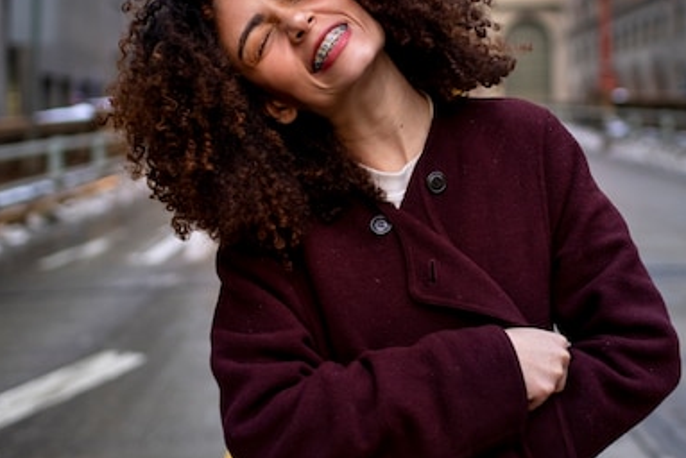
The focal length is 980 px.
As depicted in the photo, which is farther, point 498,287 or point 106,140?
point 106,140

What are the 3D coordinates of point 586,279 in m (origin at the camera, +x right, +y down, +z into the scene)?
(0.43, 0.09, 1.72)

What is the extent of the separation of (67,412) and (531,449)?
4.35 m

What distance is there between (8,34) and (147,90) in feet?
130

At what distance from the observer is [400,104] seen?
1788 mm

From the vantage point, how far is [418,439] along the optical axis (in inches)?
58.9

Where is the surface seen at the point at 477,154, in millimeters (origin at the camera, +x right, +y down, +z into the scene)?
(242, -134, 1751)

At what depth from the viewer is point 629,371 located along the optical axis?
5.40 feet

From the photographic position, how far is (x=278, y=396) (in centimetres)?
152

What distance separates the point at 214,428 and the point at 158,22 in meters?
3.71

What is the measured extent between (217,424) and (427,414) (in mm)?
3925

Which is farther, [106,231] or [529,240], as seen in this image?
[106,231]

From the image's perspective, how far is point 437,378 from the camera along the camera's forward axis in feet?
4.93

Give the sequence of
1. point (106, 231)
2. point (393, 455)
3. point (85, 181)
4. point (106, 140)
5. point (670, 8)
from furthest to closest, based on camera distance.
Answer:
point (670, 8), point (106, 140), point (85, 181), point (106, 231), point (393, 455)

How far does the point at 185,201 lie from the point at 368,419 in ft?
1.70

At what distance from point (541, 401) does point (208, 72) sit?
781mm

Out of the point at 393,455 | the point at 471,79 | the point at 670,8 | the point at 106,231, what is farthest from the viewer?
the point at 670,8

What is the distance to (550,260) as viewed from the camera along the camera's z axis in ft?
5.73

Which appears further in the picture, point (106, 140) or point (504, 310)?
point (106, 140)

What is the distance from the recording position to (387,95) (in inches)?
69.5

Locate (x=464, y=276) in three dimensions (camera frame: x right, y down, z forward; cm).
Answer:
(20, 8, 162)

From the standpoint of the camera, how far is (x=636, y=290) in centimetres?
169

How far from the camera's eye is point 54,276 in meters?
10.4
